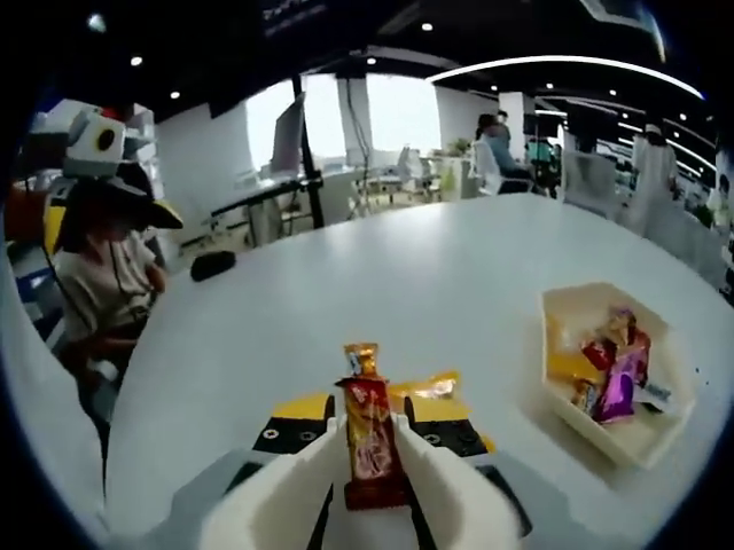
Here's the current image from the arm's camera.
Q1. Please determine how far apart the spot at pixel x=407, y=202 and the red snack bar @ x=367, y=441 are. Answer in meters. Return JSON.
A1. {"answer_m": 3.84}

Q2. Distance of the spot at pixel x=246, y=94 relative to the spot at pixel x=523, y=339? Answer in meters. Return JSON.
A2. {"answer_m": 0.90}

Q3. Which is the more distant of the spot at pixel x=407, y=202 and the red snack bar @ x=367, y=441? Return JSON.
A3. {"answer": "spot at pixel x=407, y=202"}

